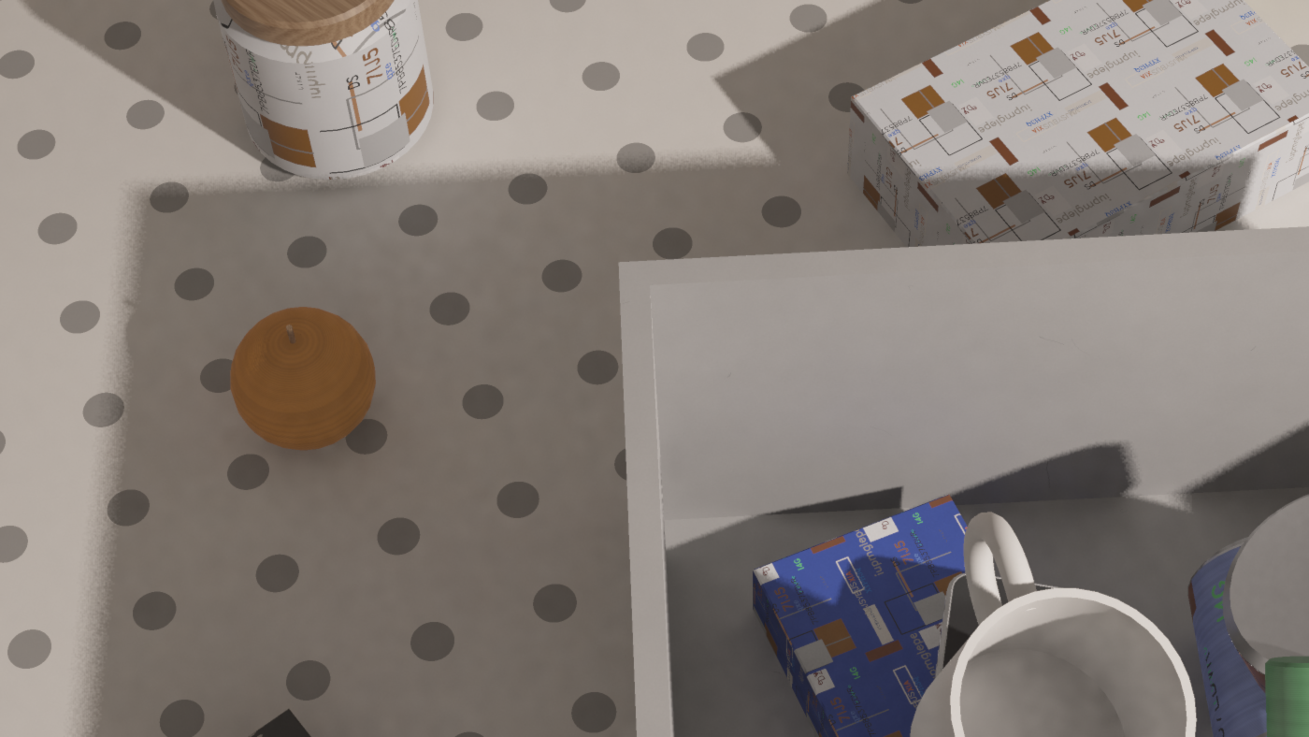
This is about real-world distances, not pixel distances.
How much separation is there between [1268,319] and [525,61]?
1.318 ft

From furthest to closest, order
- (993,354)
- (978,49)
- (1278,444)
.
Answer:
(978,49) > (1278,444) > (993,354)

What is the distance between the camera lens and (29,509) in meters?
1.042

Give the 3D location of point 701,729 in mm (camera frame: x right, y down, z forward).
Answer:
(19, 142, 972)

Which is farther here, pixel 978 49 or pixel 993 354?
pixel 978 49

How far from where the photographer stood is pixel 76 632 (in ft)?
3.309

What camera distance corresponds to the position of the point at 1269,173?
1.086 metres

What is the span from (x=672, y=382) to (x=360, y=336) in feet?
0.537

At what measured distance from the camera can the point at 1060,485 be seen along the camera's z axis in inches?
39.94

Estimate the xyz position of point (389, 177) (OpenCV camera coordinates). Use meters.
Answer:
(-0.121, -0.087, 1.133)

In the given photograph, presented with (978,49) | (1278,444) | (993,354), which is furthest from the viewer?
(978,49)

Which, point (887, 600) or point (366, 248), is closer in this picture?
point (887, 600)

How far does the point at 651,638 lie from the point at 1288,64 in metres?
0.447

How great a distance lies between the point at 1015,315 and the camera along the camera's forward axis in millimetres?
911

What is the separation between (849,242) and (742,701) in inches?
9.12

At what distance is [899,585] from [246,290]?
33.0cm

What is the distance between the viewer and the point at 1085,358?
0.937 m

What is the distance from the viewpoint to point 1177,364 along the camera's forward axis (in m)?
0.942

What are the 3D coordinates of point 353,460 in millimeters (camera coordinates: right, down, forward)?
(-127, 39, 1050)

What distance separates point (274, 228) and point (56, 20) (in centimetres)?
17.3

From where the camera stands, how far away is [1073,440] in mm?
986

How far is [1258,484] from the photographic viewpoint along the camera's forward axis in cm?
101.9
